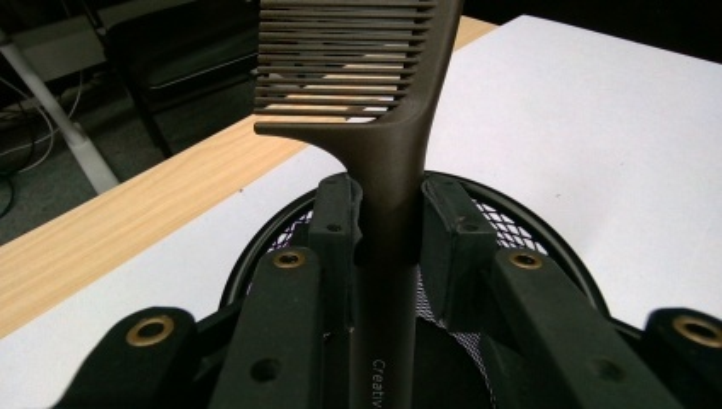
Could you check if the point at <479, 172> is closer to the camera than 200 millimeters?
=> No
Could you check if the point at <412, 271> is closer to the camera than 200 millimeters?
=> Yes
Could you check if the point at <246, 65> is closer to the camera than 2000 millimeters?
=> Yes
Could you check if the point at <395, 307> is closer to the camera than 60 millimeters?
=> No
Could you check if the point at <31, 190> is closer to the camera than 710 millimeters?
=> No
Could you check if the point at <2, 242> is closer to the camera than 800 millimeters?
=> No
